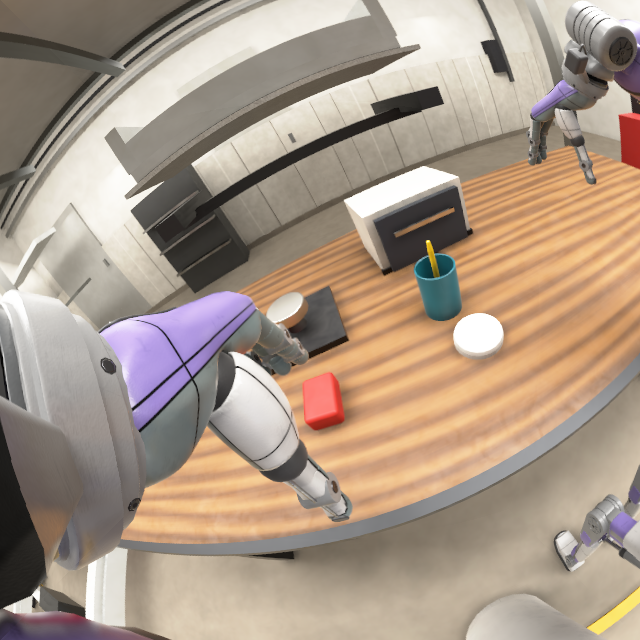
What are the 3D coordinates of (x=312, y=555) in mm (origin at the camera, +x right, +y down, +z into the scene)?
(-33, 1038, 926)

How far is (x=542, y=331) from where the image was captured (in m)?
0.365

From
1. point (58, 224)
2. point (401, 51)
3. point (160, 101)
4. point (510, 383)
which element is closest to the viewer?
point (510, 383)

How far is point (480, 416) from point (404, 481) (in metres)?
0.140

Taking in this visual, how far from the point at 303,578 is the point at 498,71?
6141 millimetres

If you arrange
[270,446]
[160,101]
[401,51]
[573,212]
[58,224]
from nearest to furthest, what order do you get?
[270,446], [573,212], [401,51], [160,101], [58,224]

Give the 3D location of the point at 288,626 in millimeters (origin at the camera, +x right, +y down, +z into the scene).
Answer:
(-136, 1323, 673)

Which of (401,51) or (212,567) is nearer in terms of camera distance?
(212,567)

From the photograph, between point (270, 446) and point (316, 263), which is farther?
point (316, 263)

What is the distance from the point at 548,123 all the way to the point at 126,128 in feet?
8.291

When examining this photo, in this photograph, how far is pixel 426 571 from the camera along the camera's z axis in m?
0.701

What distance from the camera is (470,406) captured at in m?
0.354

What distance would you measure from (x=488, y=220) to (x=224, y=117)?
5.843ft

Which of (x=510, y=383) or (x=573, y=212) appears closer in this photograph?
(x=510, y=383)

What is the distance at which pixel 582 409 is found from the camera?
23.5 cm

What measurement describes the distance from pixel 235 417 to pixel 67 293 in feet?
20.359

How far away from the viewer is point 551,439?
23.9 centimetres

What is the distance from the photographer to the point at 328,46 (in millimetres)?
1251

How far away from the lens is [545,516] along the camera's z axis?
2.031 feet

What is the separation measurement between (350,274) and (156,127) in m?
1.867

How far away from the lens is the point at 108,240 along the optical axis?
11.614ft

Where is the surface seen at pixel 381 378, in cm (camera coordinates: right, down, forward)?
(10.6, 10.1, 46.6)

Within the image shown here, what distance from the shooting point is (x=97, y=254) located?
3.619m
